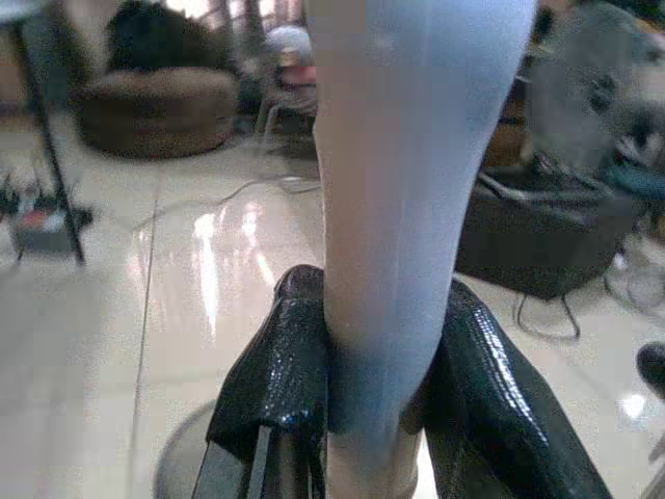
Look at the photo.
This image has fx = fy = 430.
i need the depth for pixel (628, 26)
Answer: approximately 99.0 centimeters
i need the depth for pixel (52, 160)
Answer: approximately 98.2 centimeters
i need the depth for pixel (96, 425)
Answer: approximately 78.9 centimeters
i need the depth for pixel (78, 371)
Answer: approximately 86.8 centimeters
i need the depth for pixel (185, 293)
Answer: approximately 109.0 centimeters
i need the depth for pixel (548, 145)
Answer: approximately 110.3 centimeters
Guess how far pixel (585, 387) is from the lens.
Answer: approximately 95.9 centimeters
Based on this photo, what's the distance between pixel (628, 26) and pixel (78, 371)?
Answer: approximately 145.8 centimeters
